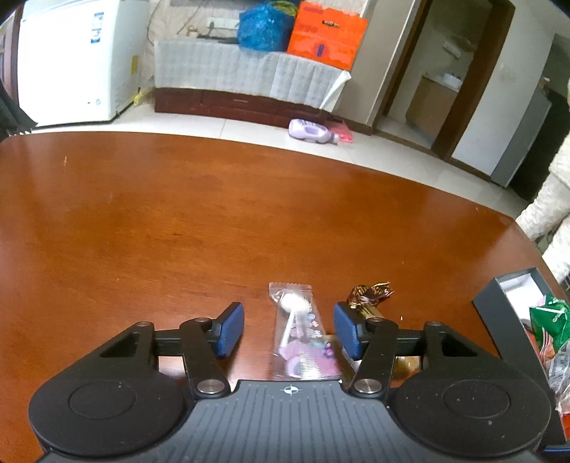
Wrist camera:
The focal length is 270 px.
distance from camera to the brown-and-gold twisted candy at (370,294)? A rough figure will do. I'd say 21 centimeters.
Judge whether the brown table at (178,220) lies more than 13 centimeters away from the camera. yes
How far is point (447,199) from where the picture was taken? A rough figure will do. Approximately 42 centimeters.
